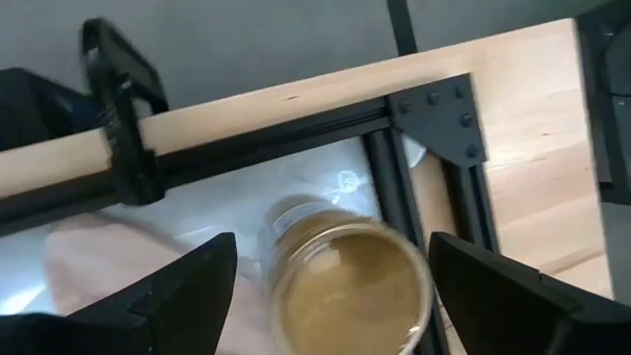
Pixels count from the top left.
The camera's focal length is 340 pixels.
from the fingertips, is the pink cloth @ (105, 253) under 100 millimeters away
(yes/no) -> no
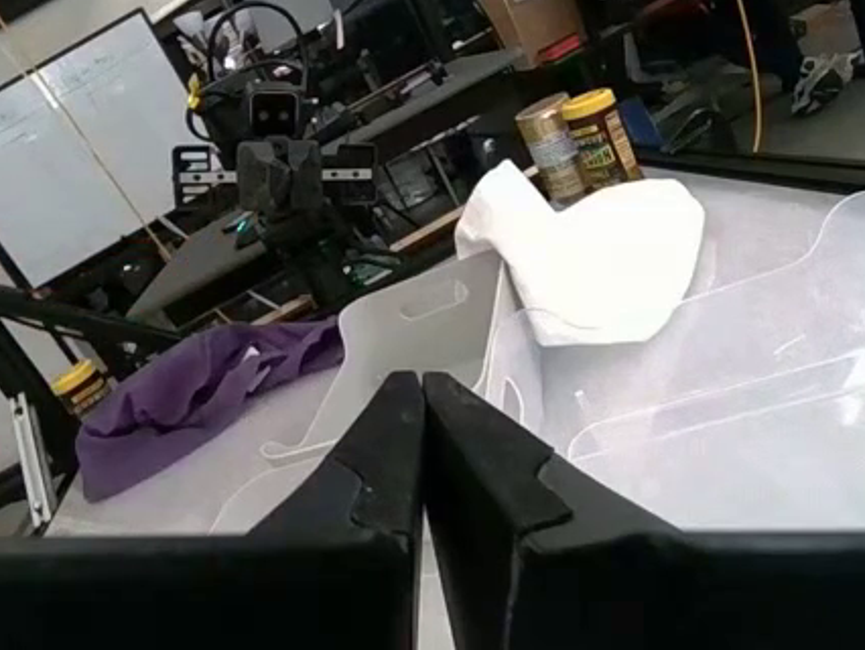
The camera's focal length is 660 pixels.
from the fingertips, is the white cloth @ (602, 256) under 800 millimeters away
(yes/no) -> yes
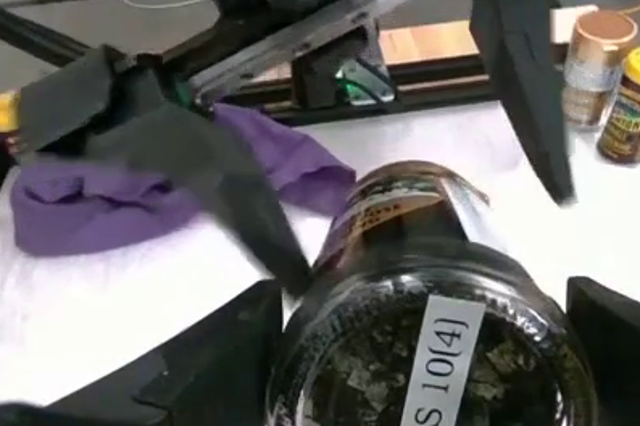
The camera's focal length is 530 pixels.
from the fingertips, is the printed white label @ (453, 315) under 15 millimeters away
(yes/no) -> no
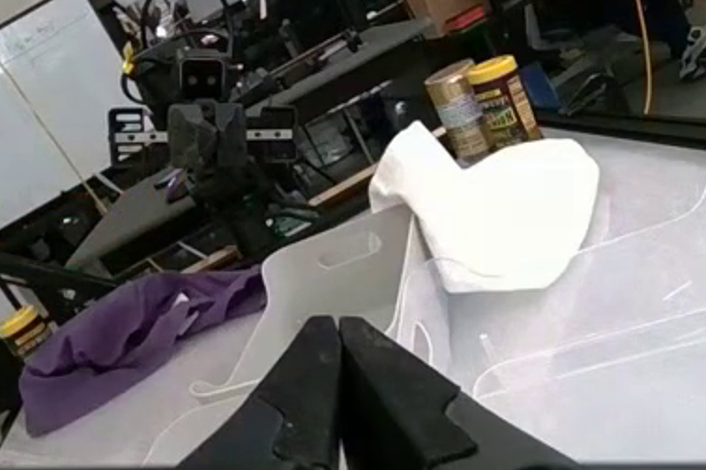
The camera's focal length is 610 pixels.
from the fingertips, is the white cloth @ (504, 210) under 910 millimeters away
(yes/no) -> yes
